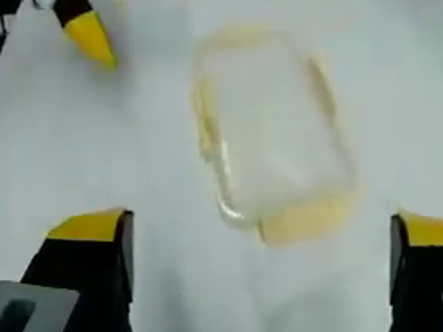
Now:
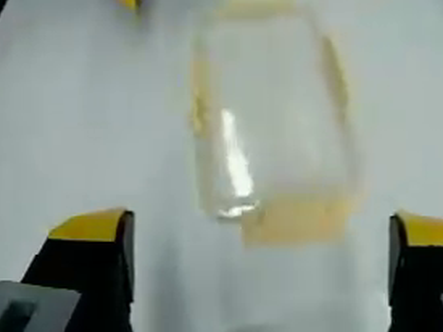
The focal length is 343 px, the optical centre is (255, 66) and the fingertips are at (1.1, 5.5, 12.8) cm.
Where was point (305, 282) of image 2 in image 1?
[312, 275]
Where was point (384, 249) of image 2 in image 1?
[386, 246]
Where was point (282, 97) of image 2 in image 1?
[277, 112]
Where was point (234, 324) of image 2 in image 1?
[244, 321]
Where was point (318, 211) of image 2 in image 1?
[322, 208]
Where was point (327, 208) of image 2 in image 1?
[330, 205]
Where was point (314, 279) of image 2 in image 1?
[321, 271]
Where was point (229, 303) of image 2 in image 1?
[239, 301]
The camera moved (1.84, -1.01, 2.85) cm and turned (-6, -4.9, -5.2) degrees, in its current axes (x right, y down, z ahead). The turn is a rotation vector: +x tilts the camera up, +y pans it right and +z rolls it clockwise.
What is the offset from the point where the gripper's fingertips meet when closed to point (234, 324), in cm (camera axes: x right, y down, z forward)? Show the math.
In image 1: (244, 321)
Lens distortion: too large to triangulate
Depth by eye ≈ 15.5 cm
Right of the camera ≈ -1.2 cm
Down from the camera ≈ 14.8 cm
From the fingertips = (right, down, depth) - fingertips = (-1.2, 14.8, 15.5) - (1.1, 5.5, 12.8) = (-2.3, 9.3, 2.7) cm
Would closing now pinch that exact spot? no
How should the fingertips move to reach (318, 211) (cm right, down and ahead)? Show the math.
In image 1: (322, 208)
Lens distortion: significant, but it mostly cancels in the depth
Without the rotation = (322, 208) rotated by (6, 4.9, 5.2) degrees = (338, 176)
Parallax in y = 176 - 211 = -35 px
Pixels from centre = 176 - 66 = 110 px
Depth = (focal length * move down - pixels from centre * move ahead) / parallax = (343 * (-1.01) - 110 * 2.85) / (-35) = (-346.43 - 313.5) / (-35) = -659.93 / (-35) = 18.9 cm
Right of the camera ≈ 3.8 cm
Down from the camera ≈ 8.7 cm
From the fingertips = (right, down, depth) - fingertips = (3.8, 8.7, 18.9) - (1.1, 5.5, 12.8) = (2.7, 3.2, 6.1) cm
Would closing now pinch that exact spot? no
